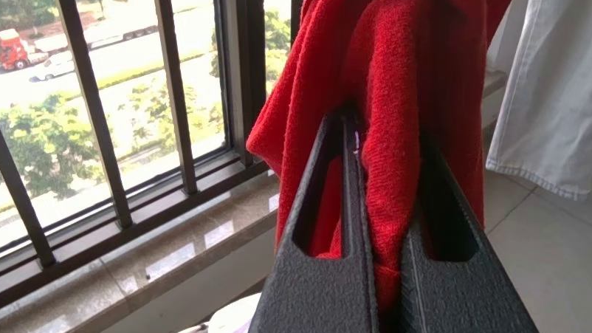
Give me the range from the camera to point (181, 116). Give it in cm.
Maybe 80.5 cm.
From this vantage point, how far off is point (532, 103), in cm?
Roughly 80.2 cm.
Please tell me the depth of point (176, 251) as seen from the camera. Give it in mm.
Its depth is about 884 mm.
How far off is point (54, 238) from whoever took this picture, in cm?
82.0 cm from the camera.
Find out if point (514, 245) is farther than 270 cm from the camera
nope
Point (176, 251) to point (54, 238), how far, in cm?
They're about 19.6 cm apart.
